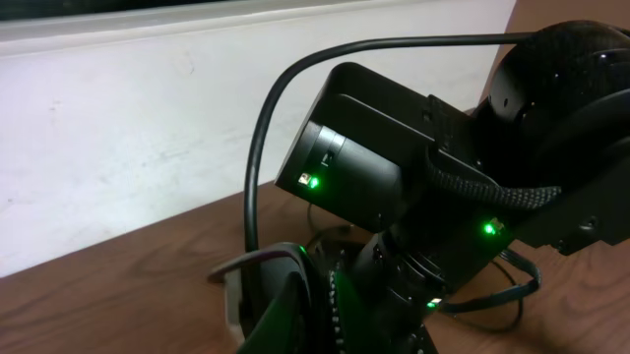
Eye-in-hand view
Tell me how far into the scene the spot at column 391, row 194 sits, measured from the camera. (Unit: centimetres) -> 14.8
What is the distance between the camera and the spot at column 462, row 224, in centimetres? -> 15.2
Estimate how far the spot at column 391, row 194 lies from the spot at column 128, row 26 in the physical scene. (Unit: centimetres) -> 48.1
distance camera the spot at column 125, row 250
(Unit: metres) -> 0.599
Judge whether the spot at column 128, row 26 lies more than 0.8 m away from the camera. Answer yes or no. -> No
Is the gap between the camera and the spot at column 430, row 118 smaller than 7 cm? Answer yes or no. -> No
